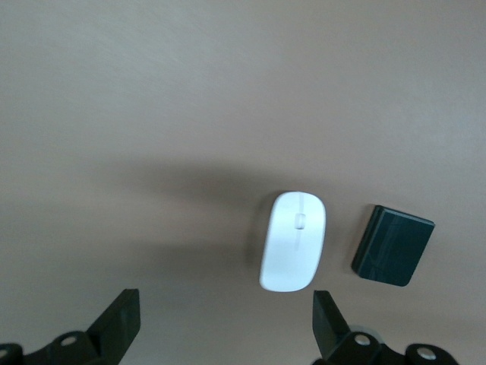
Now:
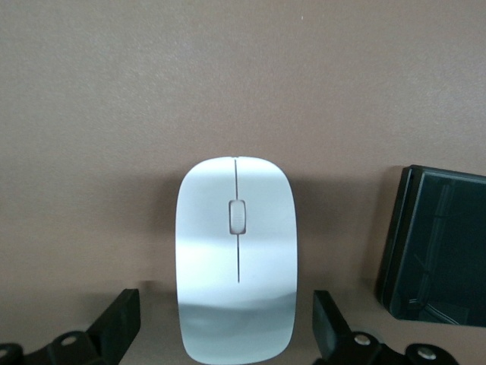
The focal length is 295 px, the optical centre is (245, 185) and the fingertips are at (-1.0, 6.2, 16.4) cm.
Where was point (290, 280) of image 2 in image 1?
[316, 254]
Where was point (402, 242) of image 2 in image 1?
[367, 246]
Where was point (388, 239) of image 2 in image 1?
[361, 241]
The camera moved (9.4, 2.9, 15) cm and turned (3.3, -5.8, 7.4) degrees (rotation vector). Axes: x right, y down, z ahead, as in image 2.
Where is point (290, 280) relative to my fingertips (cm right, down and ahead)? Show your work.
Match in image 1: (316, 254)
Lens distortion: small
With the camera's turn undone = (316, 254) rotated by (-3.3, 5.8, -7.4) degrees = (360, 262)
Shift in x = 360 - 290 = 70 px
Pixels from centre = 360 - 245 = 115 px
Depth = (focal length × move right - pixels from centre × move ahead) / shift = (295 × 9.4 - 115 × 15) / 70 = (2773 - 1725) / 70 = 1048 / 70 = 15.0 cm
Right of the camera = (x - centre x) × depth / focal length = (290 - 245) × 15.0 / 295 = 2.3 cm
Down from the camera = (y - centre y) × depth / focal length = (280 - 185) × 15.0 / 295 = 4.8 cm
Offset = (right, down, depth) - fingertips = (2.3, 4.8, 15.0) - (-1.0, 6.2, 16.4) = (3.3, -1.4, -1.4) cm
Between the fingers? maybe
